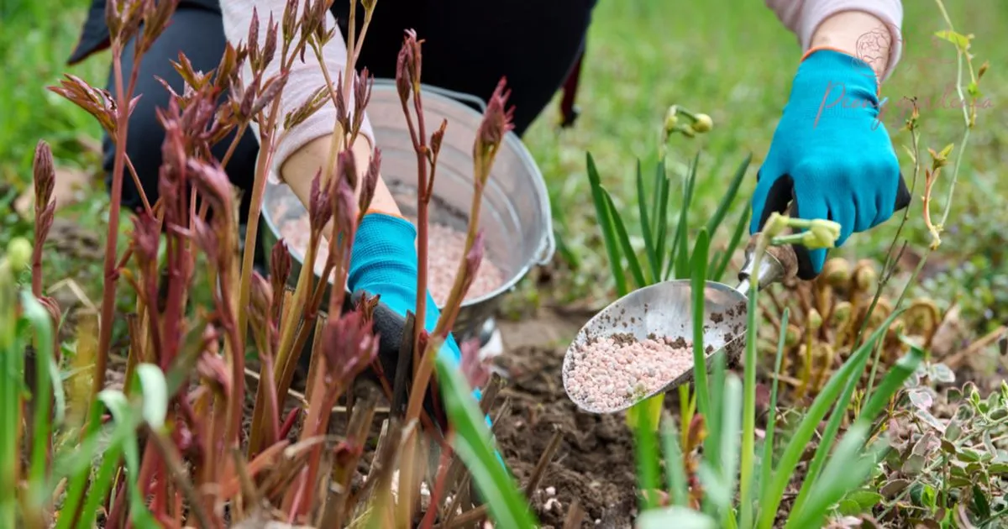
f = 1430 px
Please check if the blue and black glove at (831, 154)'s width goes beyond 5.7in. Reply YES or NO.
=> NO
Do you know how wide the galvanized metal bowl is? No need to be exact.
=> About 11in across.
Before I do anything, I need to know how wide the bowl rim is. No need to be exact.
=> Best guess: 10in.
